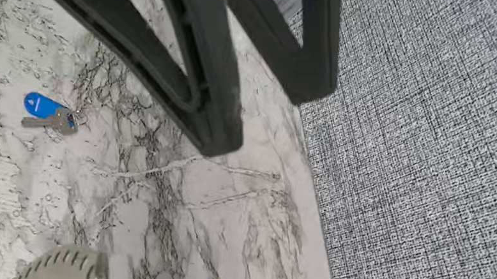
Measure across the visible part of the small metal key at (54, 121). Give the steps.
Real size ≈ 4.8 cm
Edge pixels: (22, 121), (75, 121)
Size in pixels = 75 - 22 = 53 px
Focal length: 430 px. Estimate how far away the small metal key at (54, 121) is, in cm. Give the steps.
Depth = focal length × real size / size in pixels = 430 × 4.8 / 53 = 38.9 cm
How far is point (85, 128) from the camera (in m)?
0.420
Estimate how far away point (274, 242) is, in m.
0.552
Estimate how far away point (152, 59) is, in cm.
11.4
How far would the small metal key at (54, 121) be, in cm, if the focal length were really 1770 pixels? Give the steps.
Depth = focal length × real size / size in pixels = 1770 × 4.8 / 53 = 160.3 cm
